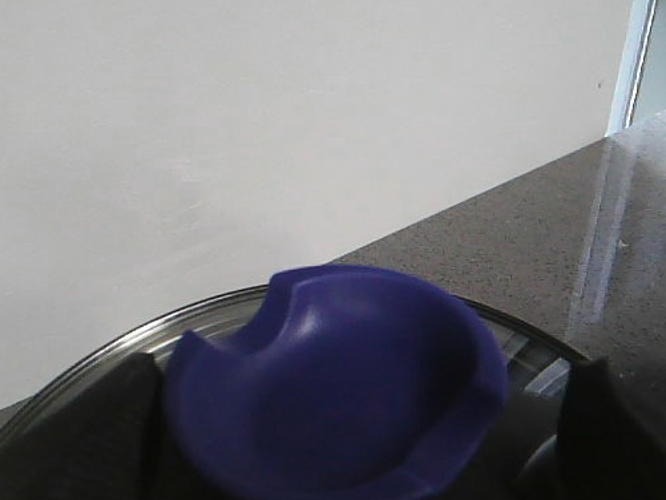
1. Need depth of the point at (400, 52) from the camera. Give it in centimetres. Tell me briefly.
That's 45.6 centimeters.
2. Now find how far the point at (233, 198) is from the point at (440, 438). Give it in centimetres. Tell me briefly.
I get 32.8 centimeters.
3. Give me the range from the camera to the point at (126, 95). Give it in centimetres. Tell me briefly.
That's 34.6 centimeters.
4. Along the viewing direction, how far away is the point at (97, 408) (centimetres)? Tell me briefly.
10.0 centimeters from the camera.
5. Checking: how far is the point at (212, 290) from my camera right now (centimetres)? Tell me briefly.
That's 44.3 centimeters.
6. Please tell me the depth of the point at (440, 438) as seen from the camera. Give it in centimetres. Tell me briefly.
Around 10.9 centimeters.
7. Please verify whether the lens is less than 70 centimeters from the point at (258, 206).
yes
